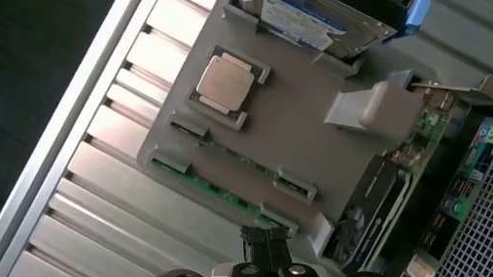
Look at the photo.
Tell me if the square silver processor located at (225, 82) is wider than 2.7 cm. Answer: yes
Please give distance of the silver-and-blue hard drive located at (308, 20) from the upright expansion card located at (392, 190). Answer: 13.8 cm
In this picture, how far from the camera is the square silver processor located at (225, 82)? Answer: 34.5 cm
